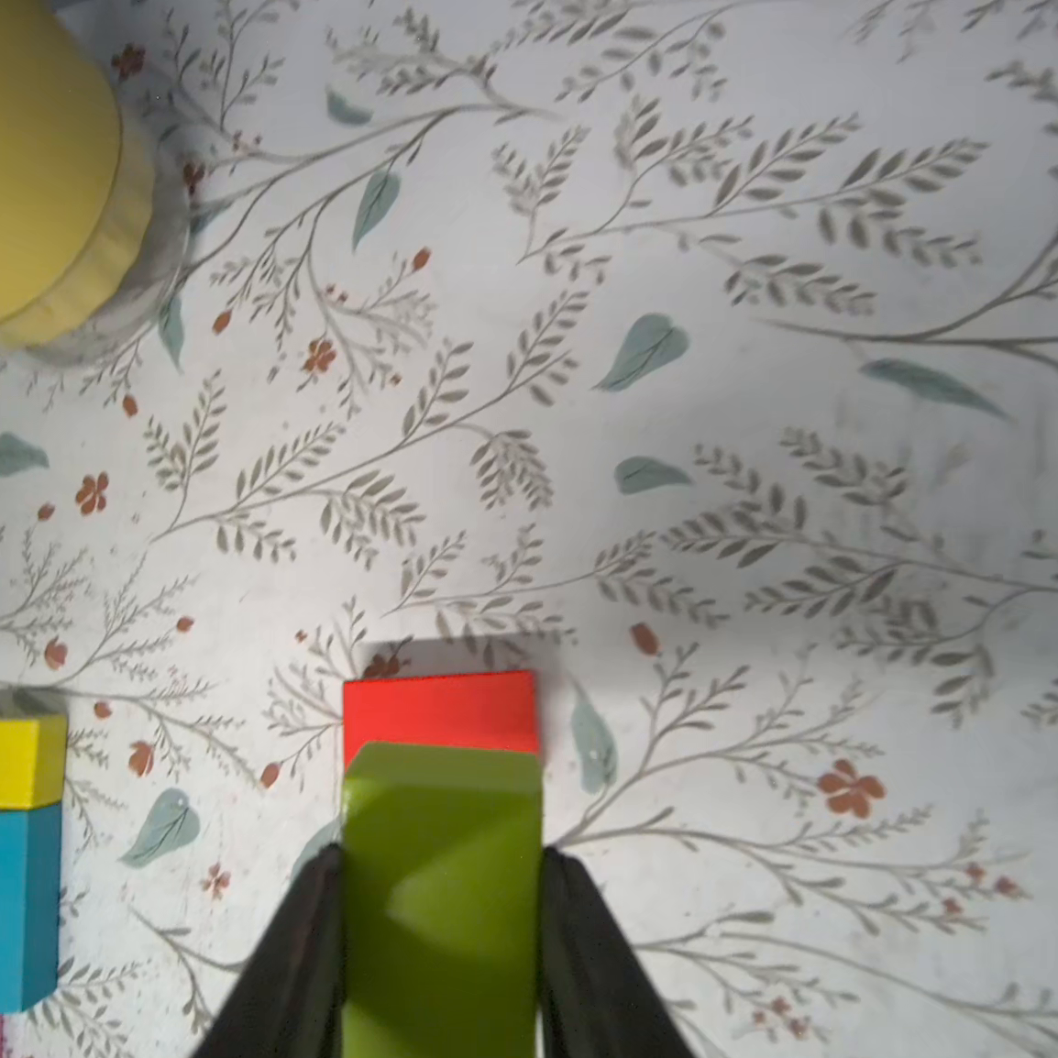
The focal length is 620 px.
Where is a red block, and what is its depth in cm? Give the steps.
Position in the image: (461, 712)
Edge pixels: (344, 724), (535, 710)
Size in the image = √((535 − 344)² + (724 − 710)²) = 192 px
Actual size ≈ 5.9 cm
Distance = focal length × actual size / size in the image = 620 × 5.9 / 192 = 19.1 cm
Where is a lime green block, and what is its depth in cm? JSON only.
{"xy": [443, 831], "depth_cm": 8.8}
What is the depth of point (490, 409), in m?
0.21
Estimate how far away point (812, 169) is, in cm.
19.9
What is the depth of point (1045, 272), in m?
0.18
